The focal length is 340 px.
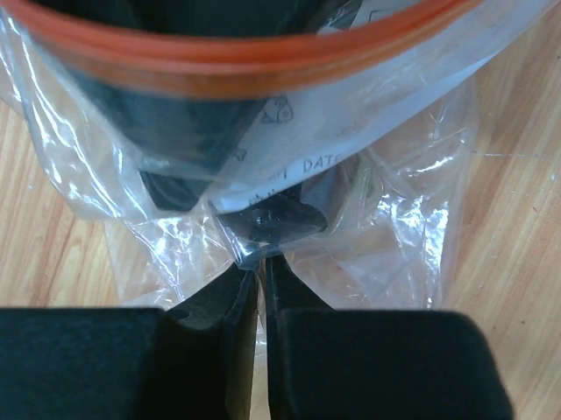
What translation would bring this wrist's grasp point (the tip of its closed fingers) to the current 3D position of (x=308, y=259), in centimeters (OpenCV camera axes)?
(2.2, 0.8, 3.2)

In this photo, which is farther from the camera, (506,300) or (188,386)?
(506,300)

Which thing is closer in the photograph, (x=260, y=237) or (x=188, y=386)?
(x=188, y=386)

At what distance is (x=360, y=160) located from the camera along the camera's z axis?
0.17m

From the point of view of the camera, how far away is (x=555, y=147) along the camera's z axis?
0.17 metres

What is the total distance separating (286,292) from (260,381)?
116 millimetres

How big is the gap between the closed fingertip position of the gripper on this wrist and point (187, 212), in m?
0.06

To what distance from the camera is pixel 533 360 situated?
7.11 inches

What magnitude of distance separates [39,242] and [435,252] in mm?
217

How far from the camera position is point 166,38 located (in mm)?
65

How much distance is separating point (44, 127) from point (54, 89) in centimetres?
2.1

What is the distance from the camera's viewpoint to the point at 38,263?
192 millimetres

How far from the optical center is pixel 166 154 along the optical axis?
87 mm

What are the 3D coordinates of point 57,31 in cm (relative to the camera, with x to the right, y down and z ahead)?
(-4.4, -3.5, 6.8)

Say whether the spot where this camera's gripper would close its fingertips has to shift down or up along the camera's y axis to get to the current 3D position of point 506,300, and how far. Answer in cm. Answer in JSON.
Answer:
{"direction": "down", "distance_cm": 2.9}

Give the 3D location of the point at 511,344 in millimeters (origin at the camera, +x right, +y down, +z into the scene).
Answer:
(125, 73, 180)

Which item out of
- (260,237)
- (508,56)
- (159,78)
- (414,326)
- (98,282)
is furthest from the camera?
(98,282)

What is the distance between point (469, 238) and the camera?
0.574ft

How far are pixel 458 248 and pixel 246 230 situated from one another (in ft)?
0.39

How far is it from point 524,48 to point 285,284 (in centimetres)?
16.6

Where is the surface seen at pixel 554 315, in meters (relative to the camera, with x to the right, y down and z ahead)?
(0.145, 0.057, 0.177)

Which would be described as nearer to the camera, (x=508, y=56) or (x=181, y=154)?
(x=181, y=154)

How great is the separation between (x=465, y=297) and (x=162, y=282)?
16.3cm

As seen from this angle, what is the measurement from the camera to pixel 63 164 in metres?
0.18

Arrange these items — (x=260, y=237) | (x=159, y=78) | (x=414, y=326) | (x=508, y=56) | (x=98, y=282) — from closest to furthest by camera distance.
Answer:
(x=414, y=326)
(x=159, y=78)
(x=260, y=237)
(x=508, y=56)
(x=98, y=282)

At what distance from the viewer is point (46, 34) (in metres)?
0.07

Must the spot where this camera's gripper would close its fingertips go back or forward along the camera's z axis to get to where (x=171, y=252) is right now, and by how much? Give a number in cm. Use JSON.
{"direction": "forward", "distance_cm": 3.6}
